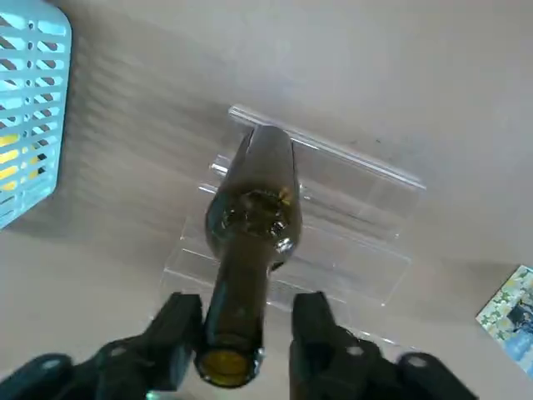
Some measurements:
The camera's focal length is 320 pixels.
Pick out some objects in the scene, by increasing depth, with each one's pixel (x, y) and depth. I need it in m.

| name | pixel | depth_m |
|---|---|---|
| light blue plastic basket | [36, 37] | 0.332 |
| yellow object | [6, 140] | 0.332 |
| yellow object | [8, 156] | 0.343 |
| yellow object | [12, 170] | 0.357 |
| clear acrylic rack | [354, 204] | 0.481 |

